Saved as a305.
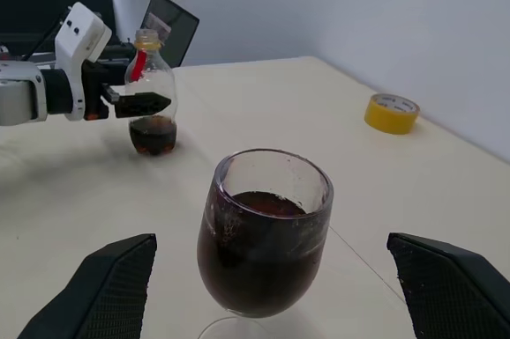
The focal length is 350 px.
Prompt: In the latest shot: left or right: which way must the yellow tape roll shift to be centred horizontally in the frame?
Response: left

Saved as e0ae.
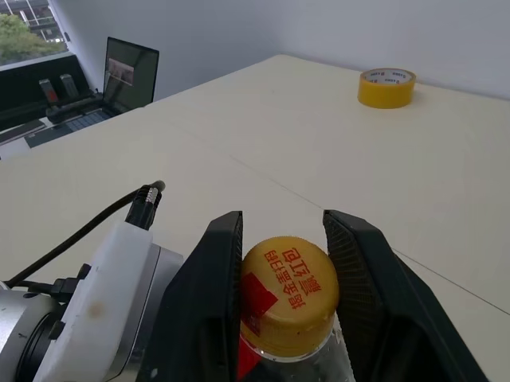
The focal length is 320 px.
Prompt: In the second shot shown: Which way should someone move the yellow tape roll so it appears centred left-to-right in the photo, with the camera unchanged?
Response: left

